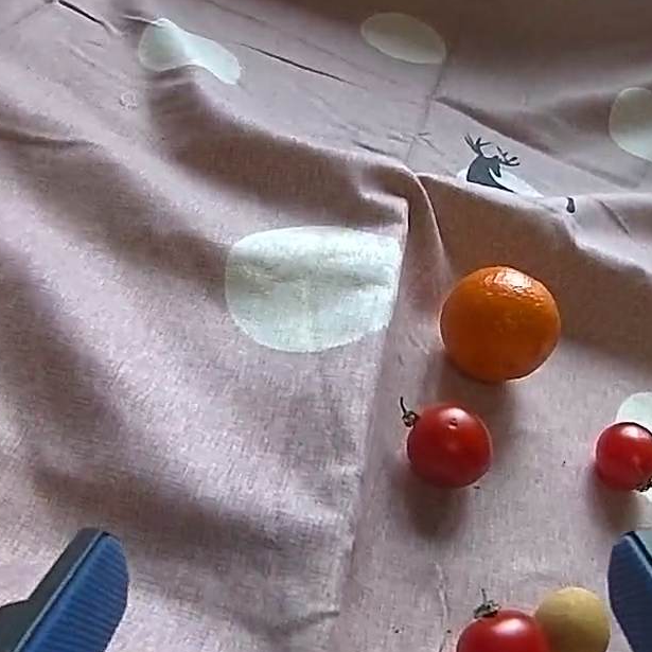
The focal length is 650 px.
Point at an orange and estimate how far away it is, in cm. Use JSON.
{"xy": [500, 323], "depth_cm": 24.1}
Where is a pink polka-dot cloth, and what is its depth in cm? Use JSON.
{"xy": [111, 238], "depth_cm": 23.1}
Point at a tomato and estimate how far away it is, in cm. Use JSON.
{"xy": [500, 649], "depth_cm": 17.0}
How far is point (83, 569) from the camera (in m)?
0.093
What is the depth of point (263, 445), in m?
0.186
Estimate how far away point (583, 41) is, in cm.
48.0
